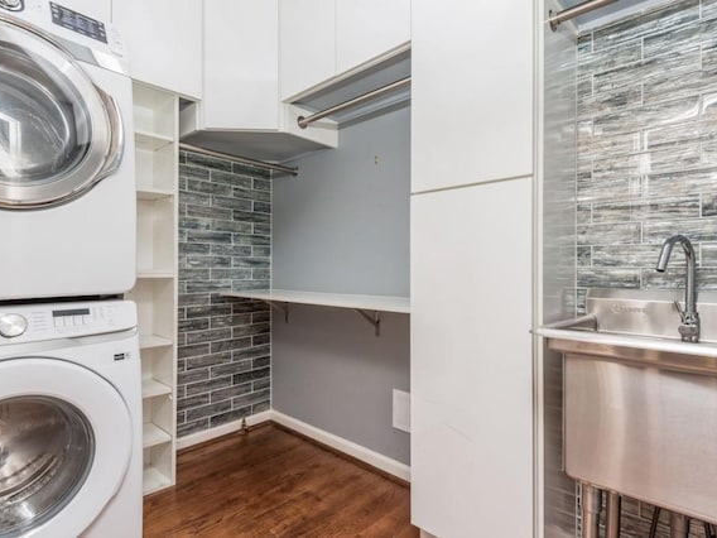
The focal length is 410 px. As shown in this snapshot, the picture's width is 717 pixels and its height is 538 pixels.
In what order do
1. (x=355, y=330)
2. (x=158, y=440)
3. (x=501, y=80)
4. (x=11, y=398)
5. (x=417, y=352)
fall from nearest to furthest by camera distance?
(x=11, y=398), (x=501, y=80), (x=417, y=352), (x=158, y=440), (x=355, y=330)

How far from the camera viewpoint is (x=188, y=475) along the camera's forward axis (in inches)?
81.6

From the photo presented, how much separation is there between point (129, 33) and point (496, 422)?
2156mm

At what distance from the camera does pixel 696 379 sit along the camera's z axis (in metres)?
0.96

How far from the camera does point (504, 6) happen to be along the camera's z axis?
4.23 ft

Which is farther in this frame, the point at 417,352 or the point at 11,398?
the point at 417,352

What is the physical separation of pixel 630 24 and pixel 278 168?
6.15 feet

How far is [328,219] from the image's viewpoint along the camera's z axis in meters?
2.48

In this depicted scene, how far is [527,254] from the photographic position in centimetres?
125

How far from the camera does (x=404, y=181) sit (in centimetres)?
208

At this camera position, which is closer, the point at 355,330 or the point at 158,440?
the point at 158,440

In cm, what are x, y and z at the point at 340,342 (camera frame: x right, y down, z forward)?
(-11, 43, 240)

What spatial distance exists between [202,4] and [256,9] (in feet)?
0.86

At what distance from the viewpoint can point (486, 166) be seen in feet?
4.40

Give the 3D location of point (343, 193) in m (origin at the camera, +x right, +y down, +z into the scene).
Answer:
(-0.09, -0.44, 2.40)

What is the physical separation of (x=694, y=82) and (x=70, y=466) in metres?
2.26

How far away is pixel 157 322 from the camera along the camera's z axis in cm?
213

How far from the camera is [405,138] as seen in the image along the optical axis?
2.07 m

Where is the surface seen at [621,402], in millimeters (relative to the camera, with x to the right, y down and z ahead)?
(678, 343, 1061)

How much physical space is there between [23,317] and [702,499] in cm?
180

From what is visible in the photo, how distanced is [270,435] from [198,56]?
7.18 feet

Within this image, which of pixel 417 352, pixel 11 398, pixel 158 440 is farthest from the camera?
pixel 158 440

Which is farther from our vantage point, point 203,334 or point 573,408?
point 203,334
